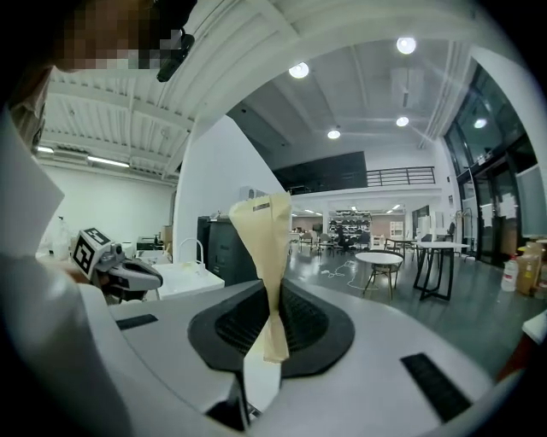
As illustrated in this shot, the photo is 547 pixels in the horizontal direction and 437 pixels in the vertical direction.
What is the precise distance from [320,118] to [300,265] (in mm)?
6591

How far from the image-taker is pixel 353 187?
5956 millimetres

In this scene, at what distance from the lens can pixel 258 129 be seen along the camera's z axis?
6.223m

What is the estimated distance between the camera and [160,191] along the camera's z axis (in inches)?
141.46

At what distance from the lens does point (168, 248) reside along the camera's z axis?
1437mm

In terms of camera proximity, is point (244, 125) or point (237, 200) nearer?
point (237, 200)

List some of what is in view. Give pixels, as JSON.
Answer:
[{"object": "flat beige strip", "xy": [263, 242]}]

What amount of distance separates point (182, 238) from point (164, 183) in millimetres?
3836

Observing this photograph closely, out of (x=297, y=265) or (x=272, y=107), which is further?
(x=272, y=107)

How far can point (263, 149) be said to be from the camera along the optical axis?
7931 mm

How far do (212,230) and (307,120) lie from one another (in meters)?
6.812

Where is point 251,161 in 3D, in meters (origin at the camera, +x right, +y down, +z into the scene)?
(-0.690, -1.544, 3.422)

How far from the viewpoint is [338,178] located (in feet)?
21.085

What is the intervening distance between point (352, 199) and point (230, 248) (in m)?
5.915

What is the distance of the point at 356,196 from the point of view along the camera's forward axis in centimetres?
524.2

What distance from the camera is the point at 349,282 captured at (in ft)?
6.684

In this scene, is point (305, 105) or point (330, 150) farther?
point (330, 150)

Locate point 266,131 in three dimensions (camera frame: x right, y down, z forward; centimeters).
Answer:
(-56.5, -474.6, 644.0)
